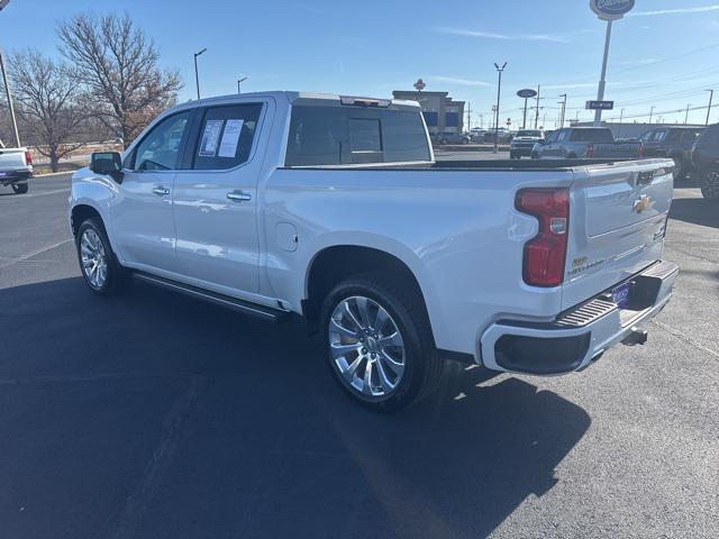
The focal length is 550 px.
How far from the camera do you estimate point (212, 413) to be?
3.60m

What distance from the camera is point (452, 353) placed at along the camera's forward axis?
306 centimetres

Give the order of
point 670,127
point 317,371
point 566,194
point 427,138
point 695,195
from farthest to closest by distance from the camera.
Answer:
point 670,127
point 695,195
point 427,138
point 317,371
point 566,194

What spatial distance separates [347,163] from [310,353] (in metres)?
1.60

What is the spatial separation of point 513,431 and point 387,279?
120 centimetres

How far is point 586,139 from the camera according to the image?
1864cm

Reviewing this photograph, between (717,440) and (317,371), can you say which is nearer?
(717,440)

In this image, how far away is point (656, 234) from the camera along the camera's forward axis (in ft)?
12.0

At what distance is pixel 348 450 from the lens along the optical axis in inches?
125

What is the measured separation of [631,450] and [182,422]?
2683mm

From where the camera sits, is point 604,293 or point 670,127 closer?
point 604,293

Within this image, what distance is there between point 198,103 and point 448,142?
56478 mm

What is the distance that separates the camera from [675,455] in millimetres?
3090

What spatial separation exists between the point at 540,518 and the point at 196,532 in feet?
5.28

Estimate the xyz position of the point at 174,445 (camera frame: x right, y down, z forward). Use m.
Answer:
(-1.08, 1.03, 3.24)

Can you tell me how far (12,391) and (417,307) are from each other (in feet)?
9.63

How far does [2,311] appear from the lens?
568 cm

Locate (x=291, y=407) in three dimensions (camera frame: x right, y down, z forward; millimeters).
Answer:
(-453, 918, 3693)

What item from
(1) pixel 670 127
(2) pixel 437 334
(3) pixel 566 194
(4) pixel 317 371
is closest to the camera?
(3) pixel 566 194

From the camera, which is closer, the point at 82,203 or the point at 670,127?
the point at 82,203

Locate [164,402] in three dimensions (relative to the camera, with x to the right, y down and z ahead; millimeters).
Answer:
(-1317, 899, 3740)

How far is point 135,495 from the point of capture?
279 cm

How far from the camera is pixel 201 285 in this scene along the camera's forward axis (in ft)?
15.7
